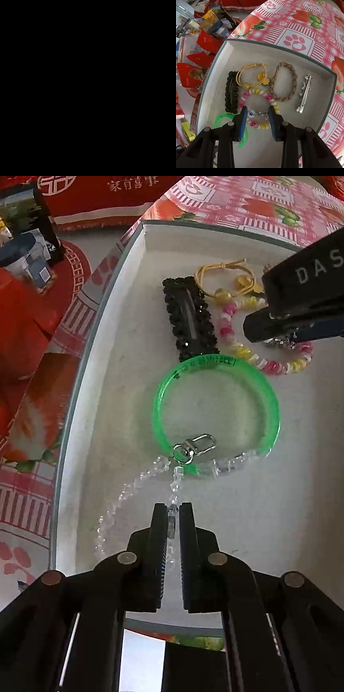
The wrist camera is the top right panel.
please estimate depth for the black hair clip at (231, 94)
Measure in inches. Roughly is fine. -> 6 inches.
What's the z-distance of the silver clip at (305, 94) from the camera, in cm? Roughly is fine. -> 11 centimeters.
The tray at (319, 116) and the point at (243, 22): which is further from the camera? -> The point at (243, 22).
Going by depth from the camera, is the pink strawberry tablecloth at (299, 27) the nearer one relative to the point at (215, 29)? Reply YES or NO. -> YES.
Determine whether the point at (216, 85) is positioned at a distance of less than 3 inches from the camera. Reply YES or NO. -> NO.
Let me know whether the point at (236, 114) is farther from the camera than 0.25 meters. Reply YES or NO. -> NO.
